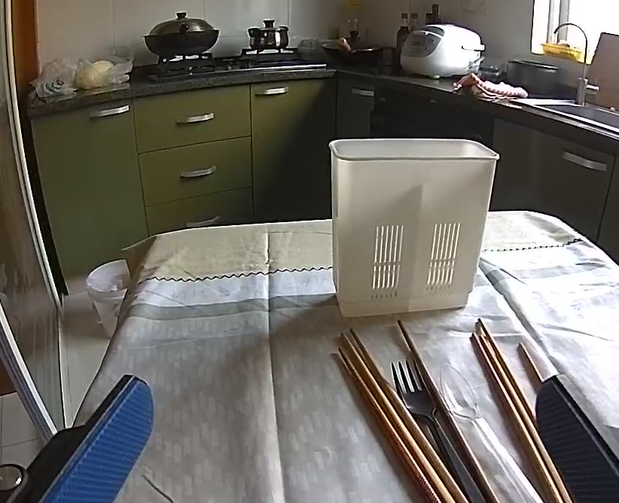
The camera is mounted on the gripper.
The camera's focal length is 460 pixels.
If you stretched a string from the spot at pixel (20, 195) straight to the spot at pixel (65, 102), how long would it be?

Roughly 15.4 inches.

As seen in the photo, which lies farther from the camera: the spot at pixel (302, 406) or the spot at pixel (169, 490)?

The spot at pixel (302, 406).

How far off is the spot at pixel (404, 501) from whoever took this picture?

Roughly 10.1 inches.

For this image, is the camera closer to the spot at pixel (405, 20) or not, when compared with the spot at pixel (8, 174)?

Nope.

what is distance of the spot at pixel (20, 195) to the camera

Roughly 50.7 inches.

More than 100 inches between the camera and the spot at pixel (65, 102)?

Nope.

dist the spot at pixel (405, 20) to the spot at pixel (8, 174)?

Roughly 73.2 inches.

